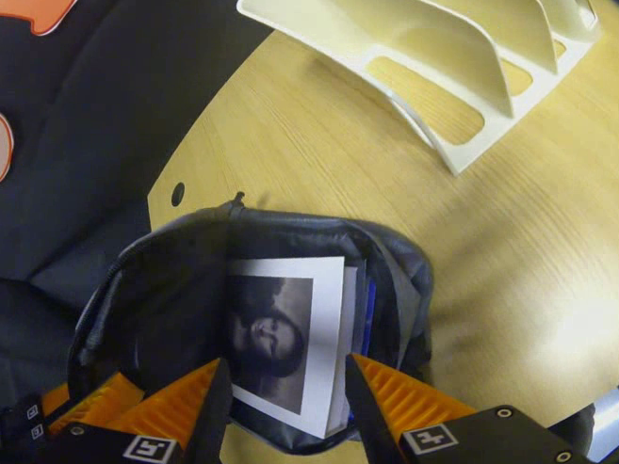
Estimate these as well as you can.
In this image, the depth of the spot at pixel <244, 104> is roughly 48.6 cm.
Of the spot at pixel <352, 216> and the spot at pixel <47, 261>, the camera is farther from the spot at pixel <47, 261>.
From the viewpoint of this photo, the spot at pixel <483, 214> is 23.0 cm away.
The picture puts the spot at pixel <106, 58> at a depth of 35.5 cm.
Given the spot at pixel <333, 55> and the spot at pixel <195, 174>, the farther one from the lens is the spot at pixel <195, 174>.
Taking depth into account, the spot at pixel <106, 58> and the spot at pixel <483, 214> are 60.4 cm apart.
